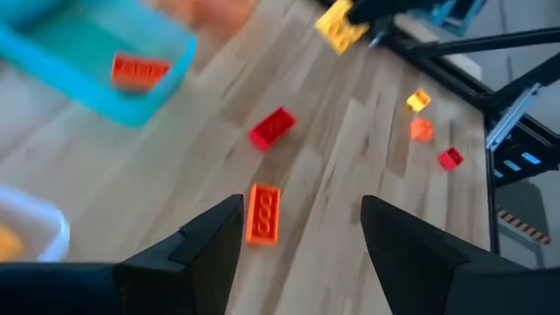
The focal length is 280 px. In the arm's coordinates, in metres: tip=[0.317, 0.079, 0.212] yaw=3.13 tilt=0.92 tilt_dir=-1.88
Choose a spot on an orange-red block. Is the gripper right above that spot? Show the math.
Orange-red block: at (263, 213)
Where the gripper would land: (215, 279)
Gap right in the picture ~ 0.045 m
Gap up in the picture ~ 0.072 m
Picture right, in the arm's axes = (cos(yaw), sin(yaw)) = (cos(3.13), sin(3.13)) = (-1.000, 0.012)
Picture up, in the arm's axes = (-sin(yaw), cos(yaw)) = (-0.012, -1.000)
Move = gap right * picture right + gap up * picture up = 0.045 * (-1.000, 0.012) + 0.072 * (-0.012, -1.000) = (-0.046, -0.071) m
New position = tip + move = (0.317, 0.079) + (-0.046, -0.071) = (0.271, 0.008) m
Distance to move = sqrt((-0.046)**2 + (-0.071)**2) = 0.085 m
Lined up (within 0.02 m)? 0.085 >= 0.02, so no
